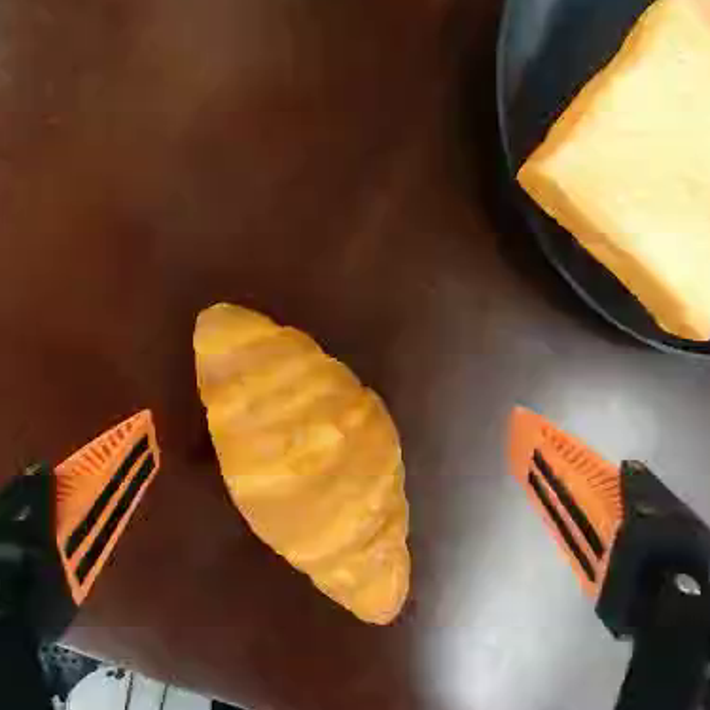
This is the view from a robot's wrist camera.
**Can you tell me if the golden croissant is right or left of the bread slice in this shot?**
left

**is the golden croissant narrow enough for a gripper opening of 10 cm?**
Yes.

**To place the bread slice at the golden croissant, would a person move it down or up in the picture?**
down

